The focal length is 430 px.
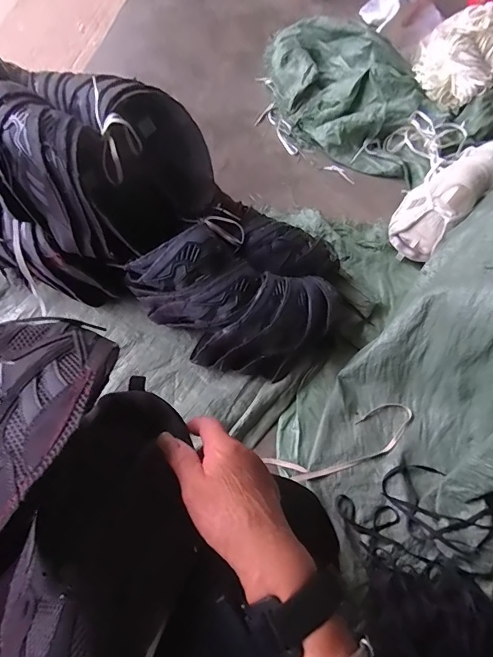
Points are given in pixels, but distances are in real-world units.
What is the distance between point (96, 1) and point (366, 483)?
72.94 inches

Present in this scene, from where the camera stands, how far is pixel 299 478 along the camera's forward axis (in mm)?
795

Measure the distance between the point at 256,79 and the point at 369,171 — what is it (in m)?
0.516

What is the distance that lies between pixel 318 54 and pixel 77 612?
1.696m

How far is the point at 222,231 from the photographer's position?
2.836ft

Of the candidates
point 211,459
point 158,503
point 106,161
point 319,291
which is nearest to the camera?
point 211,459

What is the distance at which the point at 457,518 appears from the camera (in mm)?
761

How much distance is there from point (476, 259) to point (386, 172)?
0.540 meters

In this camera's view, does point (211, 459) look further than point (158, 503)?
No

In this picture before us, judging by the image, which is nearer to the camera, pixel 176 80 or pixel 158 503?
pixel 158 503

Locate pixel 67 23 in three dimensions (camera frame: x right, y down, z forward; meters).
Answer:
(-0.636, -1.082, 1.542)

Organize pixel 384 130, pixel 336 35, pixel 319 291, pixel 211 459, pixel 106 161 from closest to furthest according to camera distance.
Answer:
pixel 211 459
pixel 106 161
pixel 319 291
pixel 384 130
pixel 336 35

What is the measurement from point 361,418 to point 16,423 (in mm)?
708

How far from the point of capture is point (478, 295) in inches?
29.33

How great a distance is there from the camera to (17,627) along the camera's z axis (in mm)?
318

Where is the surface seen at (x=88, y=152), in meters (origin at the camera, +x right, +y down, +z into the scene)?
(-0.268, -0.298, 0.733)

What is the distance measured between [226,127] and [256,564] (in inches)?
50.37

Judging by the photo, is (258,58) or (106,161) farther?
(258,58)

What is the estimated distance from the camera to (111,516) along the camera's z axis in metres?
0.356

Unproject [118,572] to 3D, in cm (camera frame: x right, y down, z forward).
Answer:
(-10.6, 20.2, 35.0)

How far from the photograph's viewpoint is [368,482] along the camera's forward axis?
80.7cm

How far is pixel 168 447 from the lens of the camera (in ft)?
1.120

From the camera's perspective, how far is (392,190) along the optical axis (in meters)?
1.202
